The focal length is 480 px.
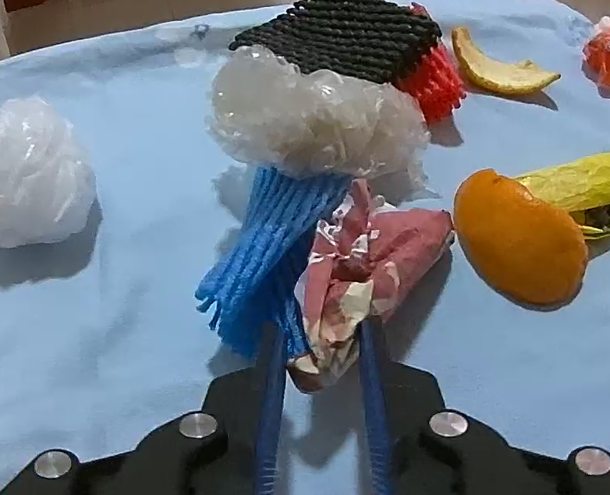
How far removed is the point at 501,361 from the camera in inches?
6.35

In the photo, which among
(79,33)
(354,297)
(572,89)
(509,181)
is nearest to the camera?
(354,297)

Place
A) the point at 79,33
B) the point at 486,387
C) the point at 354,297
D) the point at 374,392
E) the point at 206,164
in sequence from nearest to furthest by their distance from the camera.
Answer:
the point at 374,392 < the point at 354,297 < the point at 486,387 < the point at 206,164 < the point at 79,33

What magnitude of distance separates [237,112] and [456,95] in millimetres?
127

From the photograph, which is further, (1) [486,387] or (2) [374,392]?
(1) [486,387]

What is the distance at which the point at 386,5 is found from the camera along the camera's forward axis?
22.8cm

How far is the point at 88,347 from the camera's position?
0.523ft

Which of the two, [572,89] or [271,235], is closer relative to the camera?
[271,235]

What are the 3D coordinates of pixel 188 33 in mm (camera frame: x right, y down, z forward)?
(-72, -129, 264)

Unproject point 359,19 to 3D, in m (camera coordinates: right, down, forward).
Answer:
(0.029, -0.121, 0.234)

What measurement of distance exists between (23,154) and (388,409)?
15.8 centimetres

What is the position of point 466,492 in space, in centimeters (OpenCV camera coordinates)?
(2.4, 3.8, 6.3)

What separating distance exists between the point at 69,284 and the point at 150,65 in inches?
5.92

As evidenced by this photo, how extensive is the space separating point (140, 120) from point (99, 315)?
115 mm

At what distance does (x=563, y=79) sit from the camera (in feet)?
0.92

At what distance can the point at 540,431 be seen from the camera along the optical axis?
14.3 cm

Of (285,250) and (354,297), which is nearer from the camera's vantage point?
(354,297)

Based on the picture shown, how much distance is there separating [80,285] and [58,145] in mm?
56

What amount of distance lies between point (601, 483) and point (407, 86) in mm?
199

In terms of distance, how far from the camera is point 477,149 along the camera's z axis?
0.765 feet

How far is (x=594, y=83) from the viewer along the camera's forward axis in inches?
11.14

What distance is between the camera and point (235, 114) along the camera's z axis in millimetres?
150

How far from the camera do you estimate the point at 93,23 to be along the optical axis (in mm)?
1324
